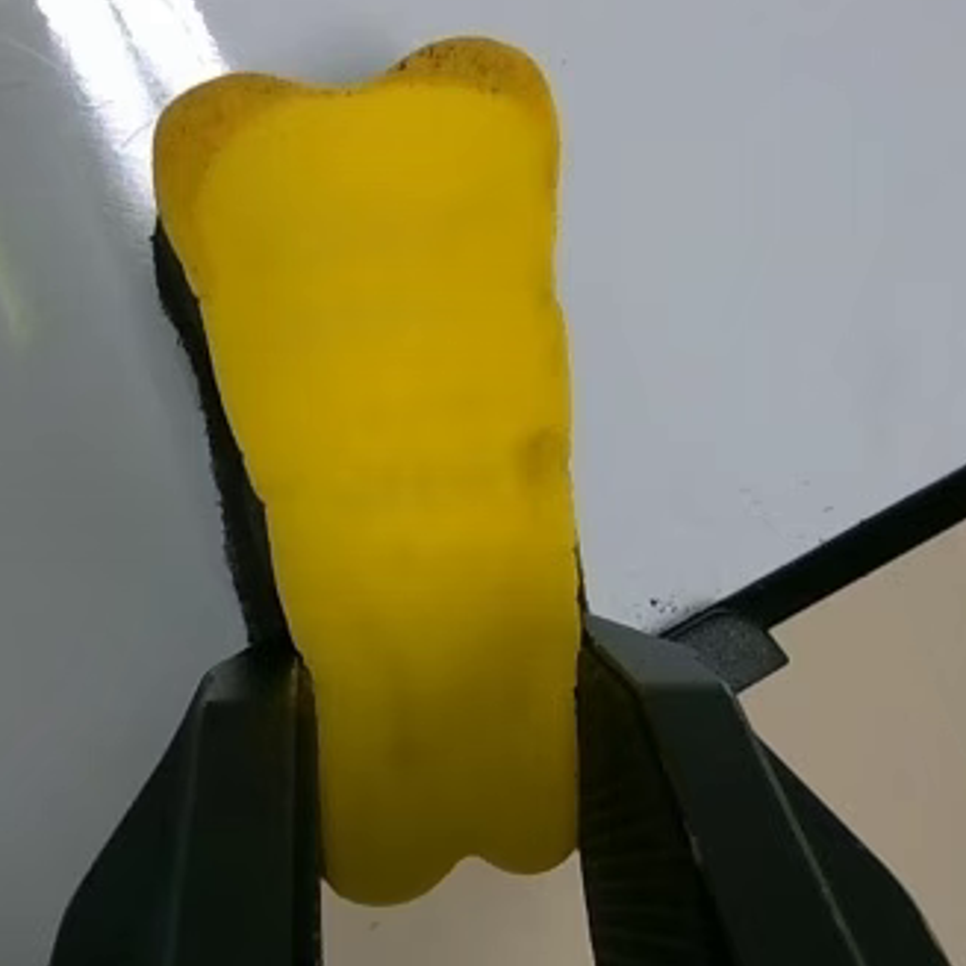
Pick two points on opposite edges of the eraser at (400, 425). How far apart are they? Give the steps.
Real size: about 6.1 cm
Opposite edges: (345, 87), (471, 857)
Size in pixels = sqrt((471 - 345)^2 + (857 - 87)^2) = 780 px
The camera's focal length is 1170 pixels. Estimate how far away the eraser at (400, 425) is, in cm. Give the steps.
Distance = focal length * real size / size in pixels = 1170 * 6.1 / 780 = 9.2 cm
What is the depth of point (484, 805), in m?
0.091
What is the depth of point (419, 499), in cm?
8.9
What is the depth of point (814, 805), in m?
0.071
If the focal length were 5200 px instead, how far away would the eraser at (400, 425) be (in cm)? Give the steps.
Distance = focal length * real size / size in pixels = 5200 * 6.1 / 780 = 40.7 cm
